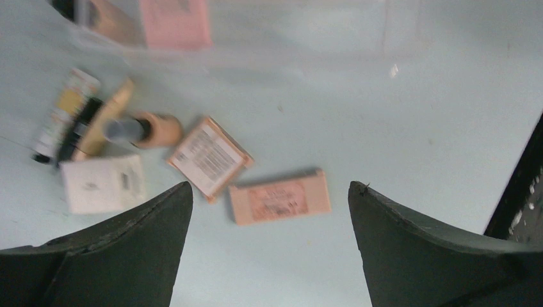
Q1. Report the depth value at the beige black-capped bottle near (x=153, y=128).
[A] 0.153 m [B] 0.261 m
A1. B

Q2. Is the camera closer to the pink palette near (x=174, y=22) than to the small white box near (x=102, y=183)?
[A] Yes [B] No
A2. A

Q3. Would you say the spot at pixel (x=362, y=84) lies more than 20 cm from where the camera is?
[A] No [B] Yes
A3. B

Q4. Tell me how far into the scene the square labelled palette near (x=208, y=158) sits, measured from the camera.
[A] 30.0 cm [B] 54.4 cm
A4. A

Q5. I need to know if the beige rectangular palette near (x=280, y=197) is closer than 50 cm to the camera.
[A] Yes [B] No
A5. A

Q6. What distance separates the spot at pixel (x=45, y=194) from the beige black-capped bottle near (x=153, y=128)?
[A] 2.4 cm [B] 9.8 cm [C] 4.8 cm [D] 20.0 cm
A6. D

